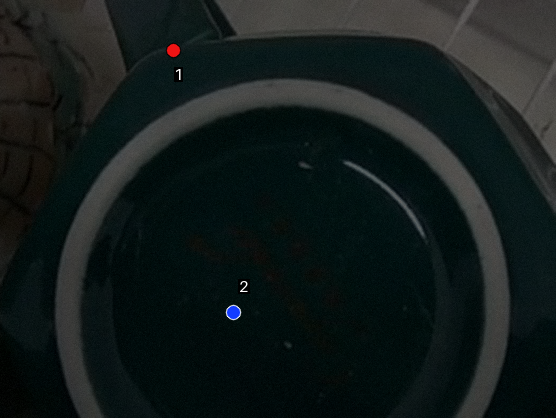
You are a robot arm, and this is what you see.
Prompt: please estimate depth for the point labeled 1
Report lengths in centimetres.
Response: 9.9

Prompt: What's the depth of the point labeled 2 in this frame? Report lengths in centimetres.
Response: 9.8

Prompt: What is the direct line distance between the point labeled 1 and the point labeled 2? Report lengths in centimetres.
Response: 3.1

